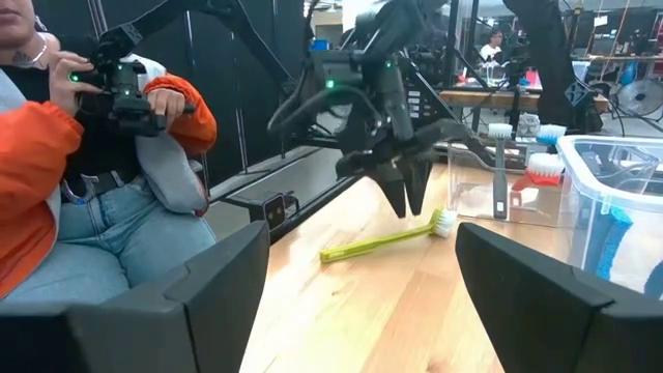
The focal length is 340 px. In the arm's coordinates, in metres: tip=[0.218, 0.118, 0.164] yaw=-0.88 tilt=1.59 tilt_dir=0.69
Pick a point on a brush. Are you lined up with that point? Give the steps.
Brush: pixel (440, 224)
Spot straight below the gripper: below the picture
Offset right in the picture ≈ 0.139 m
Offset up in the picture ≈ 0.328 m
Picture right, in the arm's axes = (cos(yaw), sin(yaw)) = (cos(-0.88), sin(-0.88)) = (0.637, -0.771)
Picture up, in the arm's axes = (-sin(yaw), cos(yaw)) = (0.771, 0.637)
Move = offset right × picture right + offset up × picture up = 0.139 × (0.637, -0.771) + 0.328 × (0.771, 0.637) = (0.341, 0.102) m
Goal = tip + move = (0.218, 0.118) + (0.341, 0.102) = (0.559, 0.220) m
Length of the move = √(0.341² + 0.102²) = 0.356 m
Lined up (within 0.02 m)? 0.356 ≥ 0.02, so no
